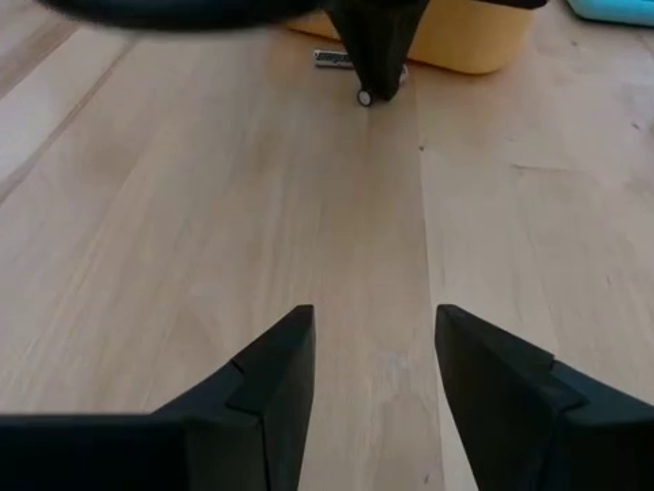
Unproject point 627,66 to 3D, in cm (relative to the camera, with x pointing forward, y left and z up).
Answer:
(31.0, -21.4, 12.8)

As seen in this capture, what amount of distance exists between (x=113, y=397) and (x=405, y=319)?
101 mm

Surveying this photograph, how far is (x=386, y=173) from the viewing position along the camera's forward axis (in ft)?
0.718

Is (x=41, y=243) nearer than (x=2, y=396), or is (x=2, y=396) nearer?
(x=2, y=396)

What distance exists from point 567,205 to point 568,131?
0.067m

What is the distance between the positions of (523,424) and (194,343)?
0.115 m

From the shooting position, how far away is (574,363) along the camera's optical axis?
0.502 feet

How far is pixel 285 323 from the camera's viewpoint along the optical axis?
0.307 feet

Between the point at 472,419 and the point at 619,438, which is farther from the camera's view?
the point at 472,419

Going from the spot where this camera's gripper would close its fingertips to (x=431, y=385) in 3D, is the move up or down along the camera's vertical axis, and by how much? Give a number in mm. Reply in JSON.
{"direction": "down", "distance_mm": 27}

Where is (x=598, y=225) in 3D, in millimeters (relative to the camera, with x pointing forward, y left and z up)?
(200, -125, 9)

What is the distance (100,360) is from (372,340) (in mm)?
92

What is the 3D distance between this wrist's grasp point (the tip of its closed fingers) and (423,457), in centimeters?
5.2

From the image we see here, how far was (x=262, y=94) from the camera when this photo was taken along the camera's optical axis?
263 mm

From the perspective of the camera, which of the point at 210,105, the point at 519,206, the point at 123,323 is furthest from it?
the point at 210,105

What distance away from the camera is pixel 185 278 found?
17.1 cm

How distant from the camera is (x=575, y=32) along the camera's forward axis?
0.347 m

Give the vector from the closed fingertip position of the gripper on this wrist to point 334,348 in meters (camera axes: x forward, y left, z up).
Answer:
(0.045, 0.010, -0.017)

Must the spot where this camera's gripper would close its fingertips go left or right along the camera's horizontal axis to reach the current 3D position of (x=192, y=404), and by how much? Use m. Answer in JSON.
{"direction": "left", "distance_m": 0.031}

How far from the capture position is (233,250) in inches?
7.16

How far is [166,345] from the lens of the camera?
152 mm

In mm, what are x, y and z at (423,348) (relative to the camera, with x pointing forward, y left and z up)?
(155, -34, -36)

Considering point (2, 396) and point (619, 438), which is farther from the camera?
point (2, 396)

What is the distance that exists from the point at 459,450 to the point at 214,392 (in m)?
0.097

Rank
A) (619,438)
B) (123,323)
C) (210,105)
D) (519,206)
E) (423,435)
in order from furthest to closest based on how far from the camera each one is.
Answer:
(210,105), (519,206), (123,323), (423,435), (619,438)

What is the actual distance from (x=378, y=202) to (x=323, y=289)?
5.6 cm

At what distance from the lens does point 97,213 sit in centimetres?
19.3
